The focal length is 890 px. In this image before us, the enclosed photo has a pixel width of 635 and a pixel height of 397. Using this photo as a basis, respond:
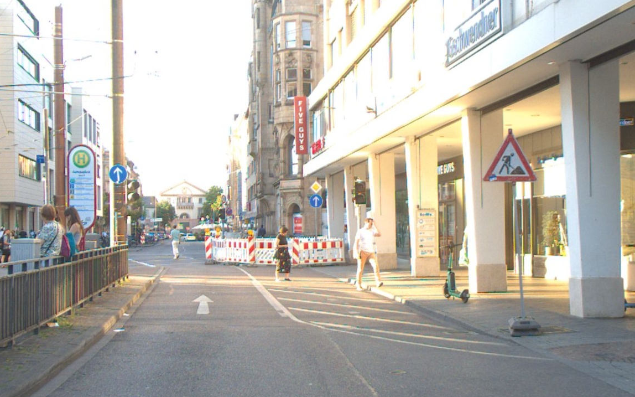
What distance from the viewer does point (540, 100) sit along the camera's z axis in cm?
2031

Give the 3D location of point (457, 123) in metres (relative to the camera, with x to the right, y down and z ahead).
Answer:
(3.81, -1.93, 24.48)

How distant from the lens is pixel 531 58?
50.2 feet

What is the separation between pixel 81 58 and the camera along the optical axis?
4603 cm

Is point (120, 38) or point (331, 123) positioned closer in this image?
point (120, 38)

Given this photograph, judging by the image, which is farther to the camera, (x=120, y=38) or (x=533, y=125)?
(x=120, y=38)

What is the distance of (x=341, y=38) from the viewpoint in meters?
42.5

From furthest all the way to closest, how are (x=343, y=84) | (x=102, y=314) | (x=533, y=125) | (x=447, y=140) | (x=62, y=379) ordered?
(x=343, y=84) > (x=447, y=140) > (x=533, y=125) > (x=102, y=314) > (x=62, y=379)

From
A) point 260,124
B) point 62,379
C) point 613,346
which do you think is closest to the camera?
point 62,379

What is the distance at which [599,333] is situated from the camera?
1317 centimetres

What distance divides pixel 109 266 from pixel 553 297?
985cm

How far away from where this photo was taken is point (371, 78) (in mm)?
30516

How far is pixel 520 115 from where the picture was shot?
2298 centimetres

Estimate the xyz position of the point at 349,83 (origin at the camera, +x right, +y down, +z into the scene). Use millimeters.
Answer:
(1238, -4276, 35258)

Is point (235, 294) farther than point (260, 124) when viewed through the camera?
No

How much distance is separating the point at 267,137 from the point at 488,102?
197 feet

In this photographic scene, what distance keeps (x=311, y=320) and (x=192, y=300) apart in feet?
15.6

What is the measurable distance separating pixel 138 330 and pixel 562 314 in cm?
746

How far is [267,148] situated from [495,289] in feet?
195

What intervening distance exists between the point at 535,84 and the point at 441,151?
50.1 ft

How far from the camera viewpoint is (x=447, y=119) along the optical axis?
23.5m

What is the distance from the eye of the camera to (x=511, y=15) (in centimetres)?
1638

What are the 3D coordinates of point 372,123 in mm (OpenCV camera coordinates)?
(1740, -2275, 28627)
